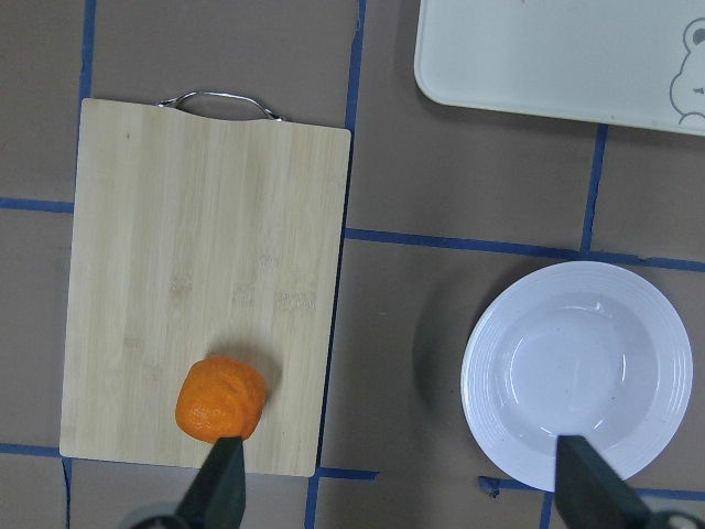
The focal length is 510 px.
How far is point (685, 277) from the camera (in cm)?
51.2
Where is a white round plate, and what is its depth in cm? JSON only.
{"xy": [578, 349], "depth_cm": 50.9}
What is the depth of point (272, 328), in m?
0.482
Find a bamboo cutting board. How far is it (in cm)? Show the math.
Location: (204, 252)
Edges: (70, 277), (332, 301)
Size in the image = √((332 - 70)² + (301 - 277)²) = 263 px
Real size ≈ 24.3 cm
Depth = focal length × real size / size in the image = 510 × 24.3 / 263 = 47.1 cm
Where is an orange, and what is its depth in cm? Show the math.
Location: (224, 390)
Edges: (207, 441), (235, 359)
Size in the image = √((235 - 207)² + (441 - 359)²) = 87 px
Real size ≈ 7.0 cm
Depth = focal length × real size / size in the image = 510 × 7.0 / 87 = 41.0 cm
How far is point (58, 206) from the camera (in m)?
0.473
